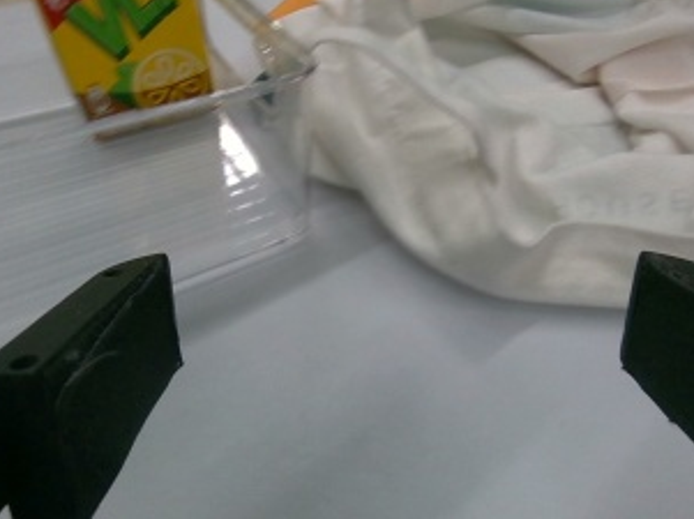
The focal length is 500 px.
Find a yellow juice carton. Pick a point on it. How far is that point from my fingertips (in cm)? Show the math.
Where the fingertips would meet: at (391, 275), depth ≈ 11.4 cm
Yellow juice carton: at (118, 10), depth ≈ 21.5 cm
Forward = object depth − fingertip depth = 21.5 − 11.4 = 10.1 cm
Right of the fingertips ≈ -10.9 cm
Down from the fingertips ≈ -10.8 cm
Straight-line distance = √(forward² + right² + down²) = √(10.1² + (-10.9)² + (-10.8)²) = 18.4 cm
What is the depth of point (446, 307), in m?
0.196
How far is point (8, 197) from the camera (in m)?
0.219
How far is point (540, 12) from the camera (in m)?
0.336
